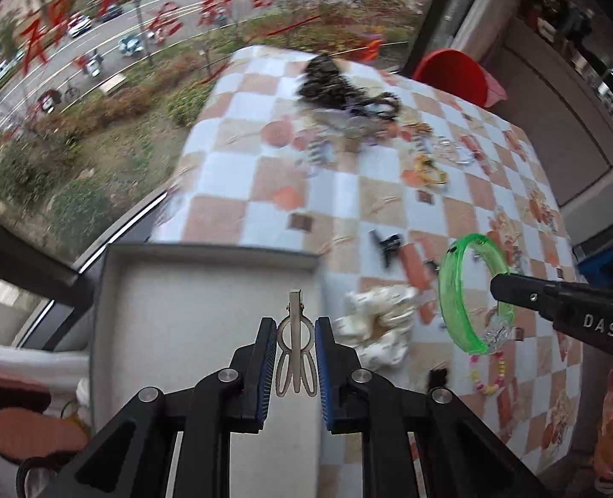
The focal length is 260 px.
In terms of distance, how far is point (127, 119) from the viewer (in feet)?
4.156

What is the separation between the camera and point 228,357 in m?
0.217

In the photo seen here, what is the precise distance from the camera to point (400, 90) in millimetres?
430

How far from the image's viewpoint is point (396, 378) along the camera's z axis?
9.32 inches

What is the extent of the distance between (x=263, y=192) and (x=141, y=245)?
144 mm

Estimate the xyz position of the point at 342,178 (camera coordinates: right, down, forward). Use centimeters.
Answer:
(4.5, -8.8, 31.7)

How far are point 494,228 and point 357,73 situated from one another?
38.0cm

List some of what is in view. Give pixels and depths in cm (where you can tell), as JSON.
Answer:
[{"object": "slim silver metal hair clip", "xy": [294, 342]}, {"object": "shallow grey rectangular tray", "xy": [208, 253], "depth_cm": 23.0}]

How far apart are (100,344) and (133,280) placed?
7.6cm

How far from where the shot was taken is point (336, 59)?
1.461 ft

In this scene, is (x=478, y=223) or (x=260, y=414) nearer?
(x=260, y=414)

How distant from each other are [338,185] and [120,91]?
7.072 feet

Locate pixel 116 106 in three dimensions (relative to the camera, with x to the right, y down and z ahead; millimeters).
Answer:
(-1357, -1052, 1316)

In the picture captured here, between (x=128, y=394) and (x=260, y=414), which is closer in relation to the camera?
(x=260, y=414)

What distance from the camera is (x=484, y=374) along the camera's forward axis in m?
0.248

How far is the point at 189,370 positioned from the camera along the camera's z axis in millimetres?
205

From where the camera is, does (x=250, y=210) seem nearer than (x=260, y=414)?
No

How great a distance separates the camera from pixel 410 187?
330 millimetres
